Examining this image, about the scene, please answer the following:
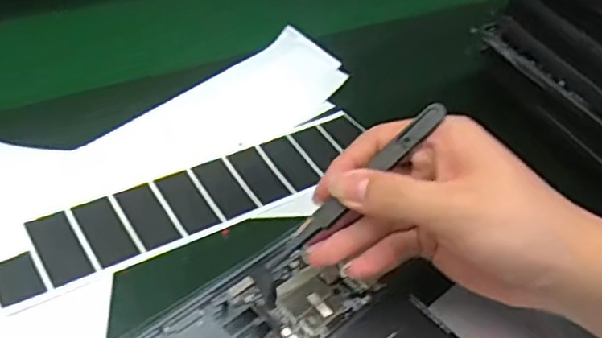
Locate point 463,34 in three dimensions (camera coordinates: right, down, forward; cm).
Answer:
(14.0, -11.6, 53.8)

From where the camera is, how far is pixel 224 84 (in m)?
0.48

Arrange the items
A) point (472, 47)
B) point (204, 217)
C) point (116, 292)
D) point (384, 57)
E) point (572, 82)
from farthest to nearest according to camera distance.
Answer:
point (384, 57), point (472, 47), point (572, 82), point (204, 217), point (116, 292)

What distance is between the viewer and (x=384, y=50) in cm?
58.8

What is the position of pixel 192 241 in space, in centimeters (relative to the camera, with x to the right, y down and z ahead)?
(-6.5, 4.3, 37.5)

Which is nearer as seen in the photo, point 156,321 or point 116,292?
point 156,321

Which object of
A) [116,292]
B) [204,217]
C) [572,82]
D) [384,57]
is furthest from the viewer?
[384,57]

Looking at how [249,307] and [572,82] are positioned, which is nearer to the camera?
[249,307]

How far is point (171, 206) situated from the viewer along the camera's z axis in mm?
393

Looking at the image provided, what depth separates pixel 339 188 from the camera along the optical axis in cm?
29.5

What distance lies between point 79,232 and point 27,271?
1.45 inches

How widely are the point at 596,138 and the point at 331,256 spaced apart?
25.1 cm

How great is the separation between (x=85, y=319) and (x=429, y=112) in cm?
20.7

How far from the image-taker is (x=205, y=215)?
39.3 cm

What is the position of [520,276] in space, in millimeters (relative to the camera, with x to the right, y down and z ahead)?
(99, 48, 280)

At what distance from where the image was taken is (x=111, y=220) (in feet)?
1.24

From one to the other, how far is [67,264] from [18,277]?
2.5cm

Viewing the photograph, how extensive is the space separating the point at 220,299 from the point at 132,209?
10.0cm

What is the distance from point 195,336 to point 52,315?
83 mm

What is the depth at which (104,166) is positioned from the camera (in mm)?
401

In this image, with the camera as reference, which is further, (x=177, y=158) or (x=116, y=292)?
(x=177, y=158)

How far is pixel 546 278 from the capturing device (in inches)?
10.96

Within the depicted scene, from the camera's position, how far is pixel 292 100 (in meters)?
0.49
